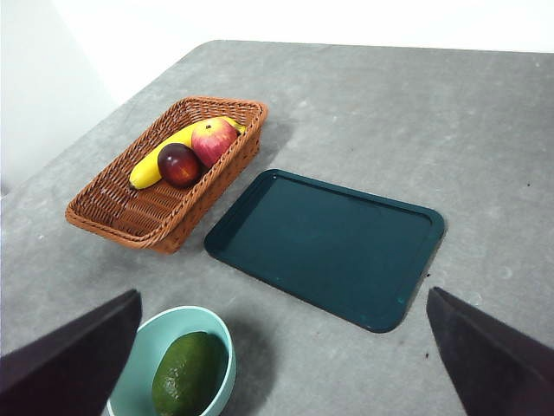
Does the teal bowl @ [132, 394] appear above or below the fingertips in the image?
below

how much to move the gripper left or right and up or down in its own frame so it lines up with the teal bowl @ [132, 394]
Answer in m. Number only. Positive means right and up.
-0.147, -0.233

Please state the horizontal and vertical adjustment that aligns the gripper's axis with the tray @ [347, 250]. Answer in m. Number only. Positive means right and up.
0.074, -0.140

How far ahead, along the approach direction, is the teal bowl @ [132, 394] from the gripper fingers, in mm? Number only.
182

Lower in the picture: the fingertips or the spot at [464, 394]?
the spot at [464, 394]

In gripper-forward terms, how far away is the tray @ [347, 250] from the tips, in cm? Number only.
30.1

